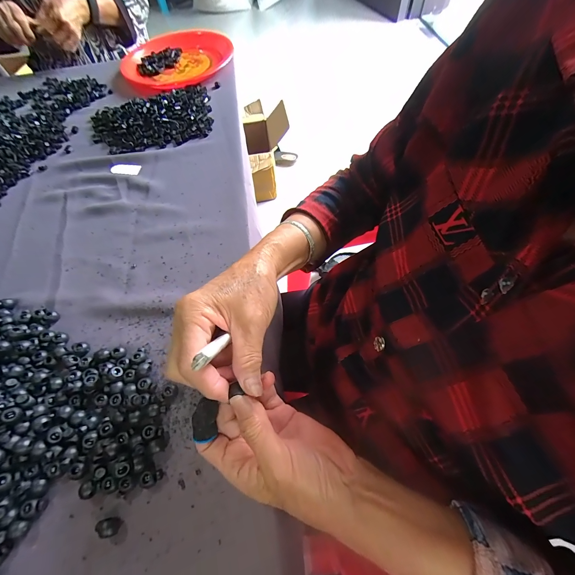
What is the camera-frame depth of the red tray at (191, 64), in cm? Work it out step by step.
Edges: (120, 72), (233, 46)
Physical size parallel to the image plane ≈ 27.1 cm
Apparent size = √((233 − 120)² + (72 − 46)²) = 116 px
Focal length ≈ 270 px
Distance from the camera = focal length × physical size ÷ apparent size = 270 × 27.1 ÷ 116 = 63.1 cm
